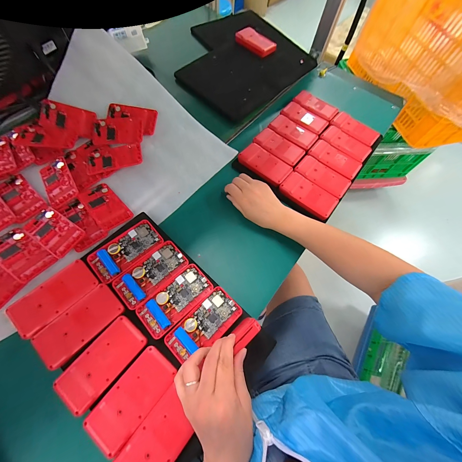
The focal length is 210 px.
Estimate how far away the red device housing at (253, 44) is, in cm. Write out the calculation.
Edges: (238, 31), (272, 52)
Actual span ~ 12.3 cm
Span in the image = sqrt((272 - 238)**2 + (52 - 31)**2) = 40 px
Distance from the camera = focal length * actual span / span in the image = 210 * 12.3 / 40 = 64.6 cm
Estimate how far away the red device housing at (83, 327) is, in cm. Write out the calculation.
Edges: (40, 358), (117, 297)
Actual span ~ 15.0 cm
Span in the image = sqrt((117 - 40)**2 + (358 - 297)**2) = 98 px
Distance from the camera = focal length * actual span / span in the image = 210 * 15.0 / 98 = 32.1 cm
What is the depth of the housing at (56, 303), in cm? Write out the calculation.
Edges: (13, 326), (88, 268)
Actual span ~ 15.2 cm
Span in the image = sqrt((88 - 13)**2 + (326 - 268)**2) = 95 px
Distance from the camera = focal length * actual span / span in the image = 210 * 15.2 / 95 = 33.6 cm
